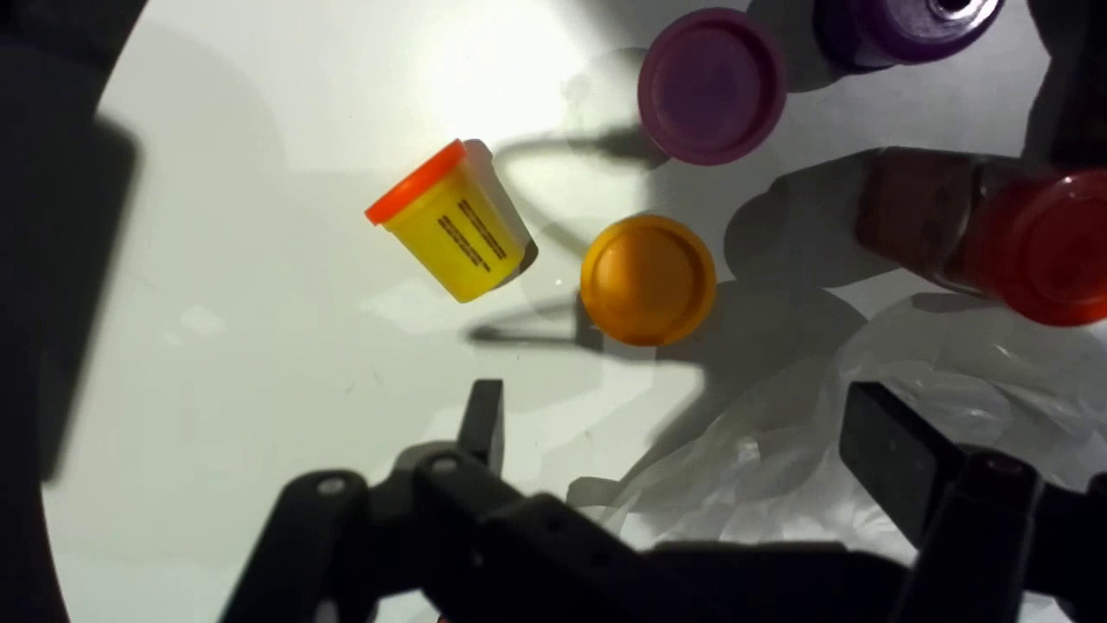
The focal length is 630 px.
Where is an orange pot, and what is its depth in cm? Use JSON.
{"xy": [649, 281], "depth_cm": 24.4}
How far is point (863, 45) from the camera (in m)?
0.225
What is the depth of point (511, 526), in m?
0.091
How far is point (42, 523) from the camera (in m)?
0.378
